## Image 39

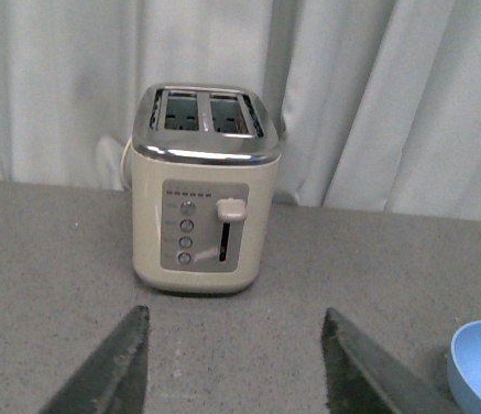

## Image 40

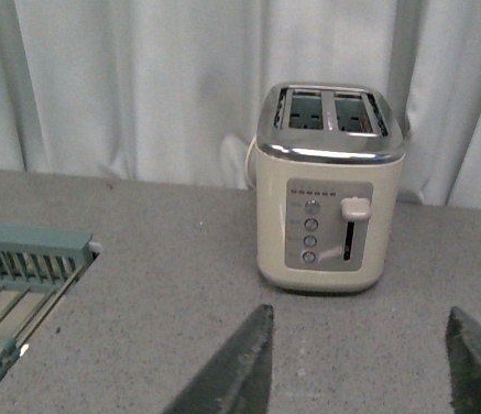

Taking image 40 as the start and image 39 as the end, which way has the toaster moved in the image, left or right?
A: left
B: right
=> A: left
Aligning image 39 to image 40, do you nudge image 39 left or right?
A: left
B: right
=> B: right
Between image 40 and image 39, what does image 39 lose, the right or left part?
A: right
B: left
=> B: left
